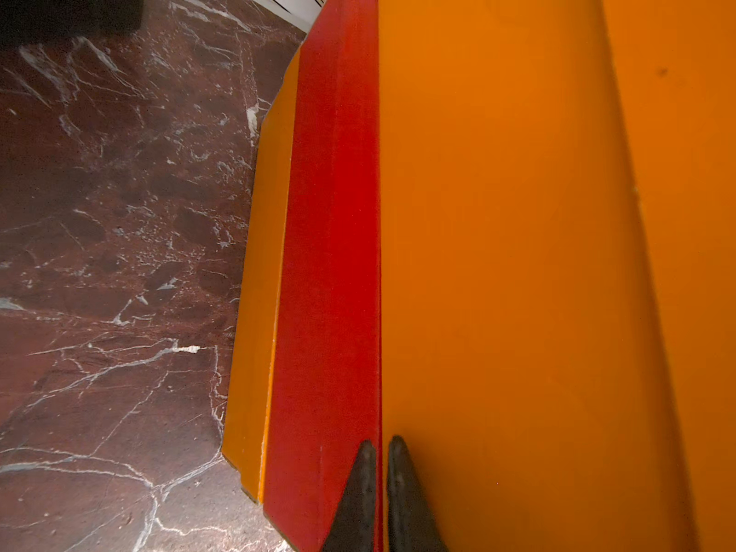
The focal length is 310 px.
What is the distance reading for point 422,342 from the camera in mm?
98

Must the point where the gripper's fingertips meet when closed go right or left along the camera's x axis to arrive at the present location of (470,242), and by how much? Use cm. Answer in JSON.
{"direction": "right", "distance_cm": 2.6}

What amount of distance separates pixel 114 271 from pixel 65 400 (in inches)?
3.73

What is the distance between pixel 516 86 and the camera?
0.083 m

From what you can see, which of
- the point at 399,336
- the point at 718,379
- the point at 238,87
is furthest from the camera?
the point at 238,87

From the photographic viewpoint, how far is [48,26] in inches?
10.06

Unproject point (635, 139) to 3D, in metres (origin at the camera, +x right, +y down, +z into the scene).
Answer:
(0.053, -0.025, 0.059)

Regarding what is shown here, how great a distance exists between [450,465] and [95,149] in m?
0.352

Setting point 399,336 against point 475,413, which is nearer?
point 475,413

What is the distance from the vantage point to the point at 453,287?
0.300ft

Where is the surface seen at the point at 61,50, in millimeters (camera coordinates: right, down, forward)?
(-259, -179, 274)

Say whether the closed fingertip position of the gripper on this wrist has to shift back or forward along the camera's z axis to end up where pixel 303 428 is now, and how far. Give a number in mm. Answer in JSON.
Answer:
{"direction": "forward", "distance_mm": 58}

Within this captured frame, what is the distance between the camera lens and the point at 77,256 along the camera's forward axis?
0.837 ft

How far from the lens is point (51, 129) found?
26.1cm

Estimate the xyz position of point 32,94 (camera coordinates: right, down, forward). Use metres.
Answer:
(-0.266, -0.136, 0.258)

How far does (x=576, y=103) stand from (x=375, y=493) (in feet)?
0.321

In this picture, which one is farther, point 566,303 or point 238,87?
point 238,87

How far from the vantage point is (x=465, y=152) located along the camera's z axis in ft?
0.310

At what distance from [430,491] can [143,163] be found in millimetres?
341

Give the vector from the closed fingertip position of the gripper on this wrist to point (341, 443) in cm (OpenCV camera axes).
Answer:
(-1.5, 1.1, 2.6)

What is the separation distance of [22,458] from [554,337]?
0.331 meters

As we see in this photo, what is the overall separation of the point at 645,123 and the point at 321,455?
146 millimetres

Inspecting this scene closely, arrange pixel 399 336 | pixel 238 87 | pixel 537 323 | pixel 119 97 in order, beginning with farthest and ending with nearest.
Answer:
pixel 238 87
pixel 119 97
pixel 399 336
pixel 537 323

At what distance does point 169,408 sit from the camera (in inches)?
10.66

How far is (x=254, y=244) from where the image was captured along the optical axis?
301 millimetres

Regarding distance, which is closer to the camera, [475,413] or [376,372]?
[475,413]

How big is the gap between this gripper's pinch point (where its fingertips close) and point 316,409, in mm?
57
